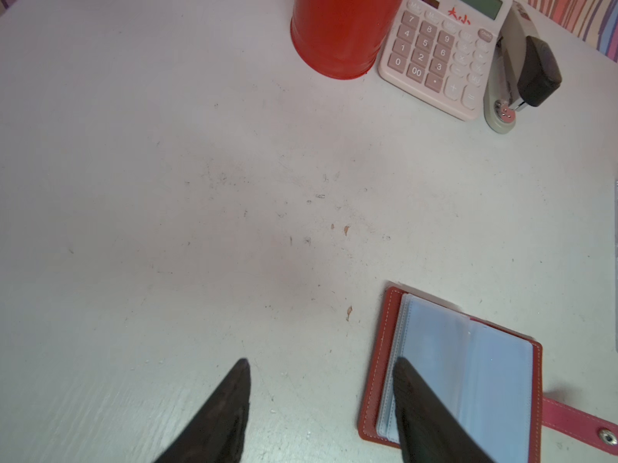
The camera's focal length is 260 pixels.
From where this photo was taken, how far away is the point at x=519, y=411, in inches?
8 in
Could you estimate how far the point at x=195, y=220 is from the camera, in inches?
8 in
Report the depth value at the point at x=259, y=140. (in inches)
9 in
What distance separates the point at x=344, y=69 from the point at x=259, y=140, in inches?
4 in
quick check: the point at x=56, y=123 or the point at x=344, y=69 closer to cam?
the point at x=56, y=123
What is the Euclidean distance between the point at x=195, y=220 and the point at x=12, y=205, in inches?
4 in
